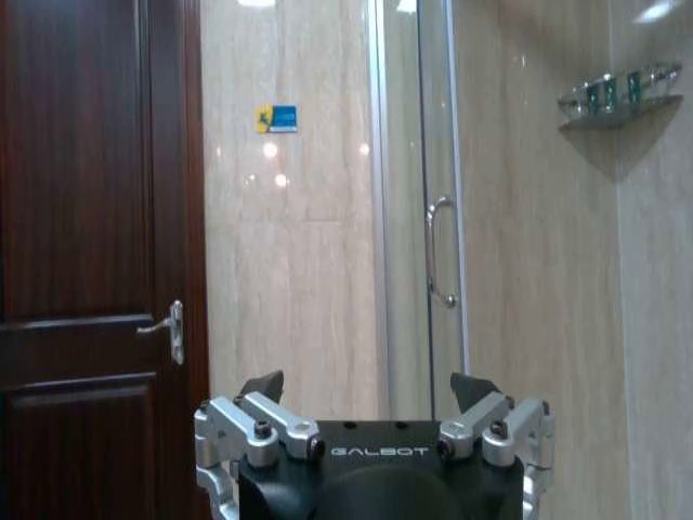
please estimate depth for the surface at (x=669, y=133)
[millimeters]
992
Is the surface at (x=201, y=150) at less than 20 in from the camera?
no
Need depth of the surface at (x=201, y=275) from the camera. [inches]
38.2
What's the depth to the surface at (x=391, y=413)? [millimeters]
1011
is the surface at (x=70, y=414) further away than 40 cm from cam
yes
